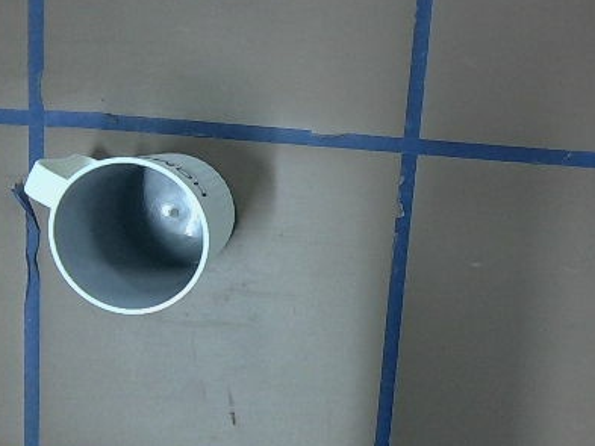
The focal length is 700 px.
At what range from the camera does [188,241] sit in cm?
46.6

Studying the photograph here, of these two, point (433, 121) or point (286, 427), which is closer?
point (433, 121)

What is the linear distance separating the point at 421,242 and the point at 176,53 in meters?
0.197

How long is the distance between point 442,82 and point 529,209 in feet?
0.325

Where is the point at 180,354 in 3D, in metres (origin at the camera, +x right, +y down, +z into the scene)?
(-0.078, 0.089, 0.480)

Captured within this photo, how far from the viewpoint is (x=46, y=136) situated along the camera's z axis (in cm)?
46.4

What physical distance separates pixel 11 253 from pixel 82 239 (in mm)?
104

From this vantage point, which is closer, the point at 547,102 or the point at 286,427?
the point at 547,102

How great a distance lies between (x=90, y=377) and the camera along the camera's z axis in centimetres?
48.8

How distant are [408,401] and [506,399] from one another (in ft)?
0.218

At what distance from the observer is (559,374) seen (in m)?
0.458

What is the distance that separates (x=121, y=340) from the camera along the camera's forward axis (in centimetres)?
48.2

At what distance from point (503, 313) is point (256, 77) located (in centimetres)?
22.2

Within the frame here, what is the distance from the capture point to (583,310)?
449 mm

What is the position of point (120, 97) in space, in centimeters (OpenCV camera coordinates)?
(-11.2, -8.0, 45.5)

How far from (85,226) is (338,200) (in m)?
0.154

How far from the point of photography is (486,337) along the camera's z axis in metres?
0.458

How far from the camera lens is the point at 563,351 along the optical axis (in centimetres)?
45.5

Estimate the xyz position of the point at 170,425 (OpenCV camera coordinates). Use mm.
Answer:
(-87, 139, 488)

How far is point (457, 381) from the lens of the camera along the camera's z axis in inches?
18.30

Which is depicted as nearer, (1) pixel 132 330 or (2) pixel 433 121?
(2) pixel 433 121
